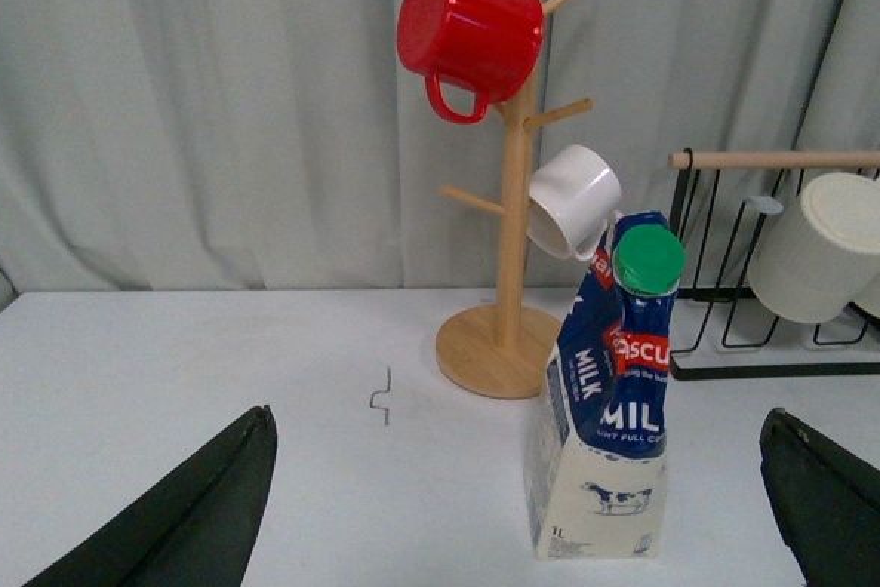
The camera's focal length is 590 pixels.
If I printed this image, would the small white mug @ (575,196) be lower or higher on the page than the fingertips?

Higher

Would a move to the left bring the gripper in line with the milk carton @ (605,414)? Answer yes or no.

No

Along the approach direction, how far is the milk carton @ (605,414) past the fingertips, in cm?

13.1

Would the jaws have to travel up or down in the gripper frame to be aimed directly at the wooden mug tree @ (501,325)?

down

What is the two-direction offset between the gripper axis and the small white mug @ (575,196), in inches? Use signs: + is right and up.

[3.3, -3.7]

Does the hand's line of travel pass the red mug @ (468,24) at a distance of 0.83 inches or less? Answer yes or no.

No

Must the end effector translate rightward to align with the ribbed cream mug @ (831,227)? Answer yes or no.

Yes

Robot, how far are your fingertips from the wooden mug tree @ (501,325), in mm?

401

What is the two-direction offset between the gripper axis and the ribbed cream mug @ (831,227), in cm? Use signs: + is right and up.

[25.1, -9.6]

